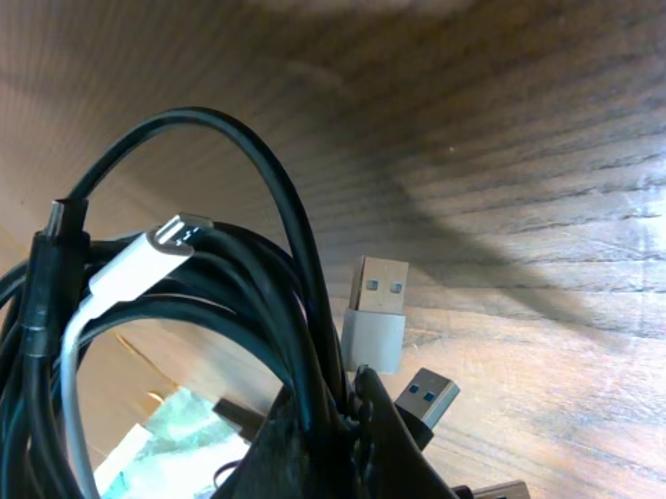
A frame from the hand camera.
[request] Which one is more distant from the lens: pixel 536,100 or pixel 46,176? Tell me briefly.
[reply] Pixel 46,176, I'd say.
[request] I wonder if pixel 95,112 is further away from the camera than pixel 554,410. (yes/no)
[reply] Yes
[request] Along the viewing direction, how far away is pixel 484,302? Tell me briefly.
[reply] 11.6 cm.
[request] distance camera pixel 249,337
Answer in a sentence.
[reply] It's 9.6 cm away.
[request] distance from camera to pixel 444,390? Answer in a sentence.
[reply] It's 11.3 cm away.
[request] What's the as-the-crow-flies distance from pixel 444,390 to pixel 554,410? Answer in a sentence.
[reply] My estimate is 4.5 cm.
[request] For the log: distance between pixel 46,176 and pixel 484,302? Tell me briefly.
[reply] Estimated: 30.0 cm.
